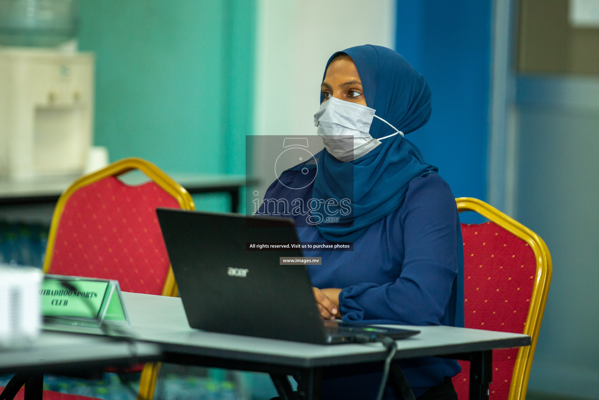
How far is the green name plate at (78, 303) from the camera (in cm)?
848.0
